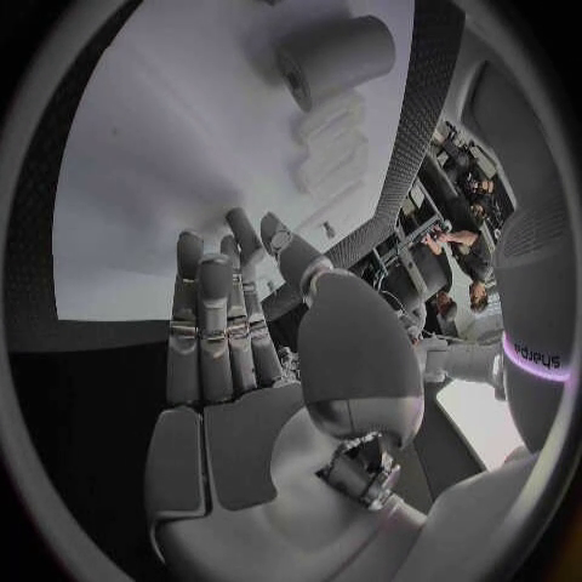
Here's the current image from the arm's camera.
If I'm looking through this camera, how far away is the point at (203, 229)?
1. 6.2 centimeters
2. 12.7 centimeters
2.
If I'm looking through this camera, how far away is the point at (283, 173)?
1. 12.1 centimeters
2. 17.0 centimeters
1.
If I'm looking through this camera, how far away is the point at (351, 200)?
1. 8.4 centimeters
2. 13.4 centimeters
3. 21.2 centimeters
3.
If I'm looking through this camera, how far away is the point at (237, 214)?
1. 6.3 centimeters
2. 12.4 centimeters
2.
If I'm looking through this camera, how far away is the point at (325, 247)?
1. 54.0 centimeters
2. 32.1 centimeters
2.
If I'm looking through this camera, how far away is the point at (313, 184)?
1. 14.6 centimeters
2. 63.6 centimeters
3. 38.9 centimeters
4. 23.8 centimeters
1.
